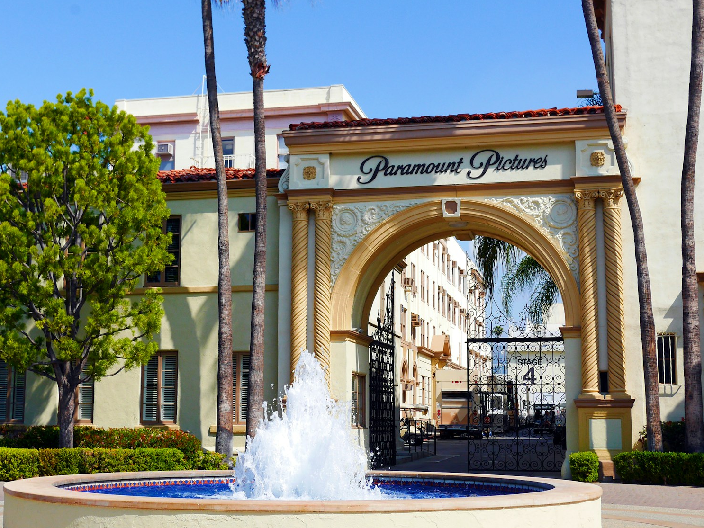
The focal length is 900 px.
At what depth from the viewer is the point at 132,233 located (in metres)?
21.1

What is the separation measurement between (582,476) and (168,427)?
33.3 ft

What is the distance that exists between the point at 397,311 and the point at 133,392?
2304cm

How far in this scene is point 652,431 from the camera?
724 inches

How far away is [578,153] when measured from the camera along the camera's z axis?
67.5 ft

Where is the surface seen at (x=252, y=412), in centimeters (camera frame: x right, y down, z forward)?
(-215, 319, 1937)

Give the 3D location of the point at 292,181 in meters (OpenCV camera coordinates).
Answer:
(-1.46, -2.03, 22.07)

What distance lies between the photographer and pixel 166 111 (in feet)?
178

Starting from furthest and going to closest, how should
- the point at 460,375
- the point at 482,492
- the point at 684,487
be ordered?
1. the point at 460,375
2. the point at 684,487
3. the point at 482,492

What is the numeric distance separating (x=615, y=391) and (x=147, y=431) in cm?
1081

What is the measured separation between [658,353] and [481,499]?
41.2 ft

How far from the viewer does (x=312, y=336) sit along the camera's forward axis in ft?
70.8

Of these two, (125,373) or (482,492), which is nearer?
(482,492)

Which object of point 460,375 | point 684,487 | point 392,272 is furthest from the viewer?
point 460,375

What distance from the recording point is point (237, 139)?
5203 centimetres

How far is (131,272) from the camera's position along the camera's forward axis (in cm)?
2126

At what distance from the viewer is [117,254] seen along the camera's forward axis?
67.4 ft

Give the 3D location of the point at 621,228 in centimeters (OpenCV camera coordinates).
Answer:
(614, -82, 2046)

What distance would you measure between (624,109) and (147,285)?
12.7 metres

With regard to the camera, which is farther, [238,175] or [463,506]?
[238,175]

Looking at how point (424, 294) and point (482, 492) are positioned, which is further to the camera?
point (424, 294)

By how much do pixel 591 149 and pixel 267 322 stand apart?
28.8ft

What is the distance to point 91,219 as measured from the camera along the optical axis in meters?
21.2
